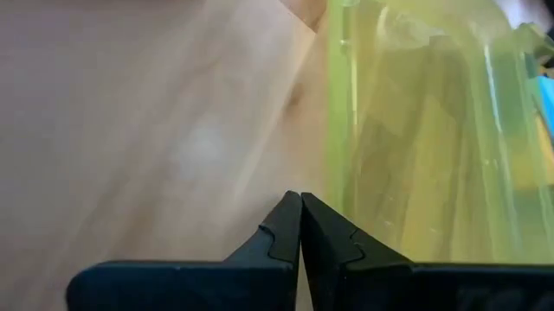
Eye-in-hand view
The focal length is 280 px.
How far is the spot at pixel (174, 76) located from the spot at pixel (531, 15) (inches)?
19 in.
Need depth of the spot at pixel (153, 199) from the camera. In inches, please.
3 in.
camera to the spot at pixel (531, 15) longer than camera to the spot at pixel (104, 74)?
Yes.
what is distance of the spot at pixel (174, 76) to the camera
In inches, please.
4 in.
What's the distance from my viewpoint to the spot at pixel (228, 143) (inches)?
4 in.
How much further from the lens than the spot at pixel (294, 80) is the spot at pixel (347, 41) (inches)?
1 in.
